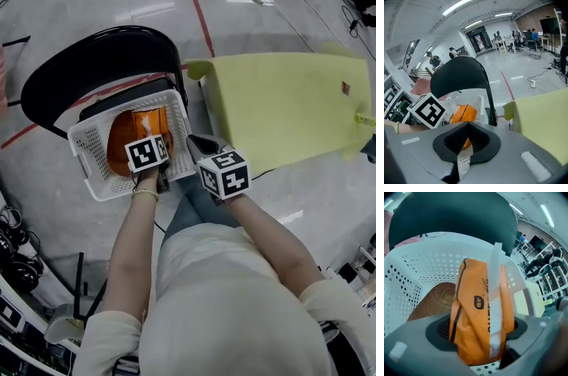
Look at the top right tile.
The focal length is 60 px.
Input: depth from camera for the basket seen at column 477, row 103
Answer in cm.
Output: 25.7
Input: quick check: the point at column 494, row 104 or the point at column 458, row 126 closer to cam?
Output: point at column 458, row 126
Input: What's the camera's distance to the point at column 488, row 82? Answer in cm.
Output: 25.2
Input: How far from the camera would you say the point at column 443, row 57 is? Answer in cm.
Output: 336.3
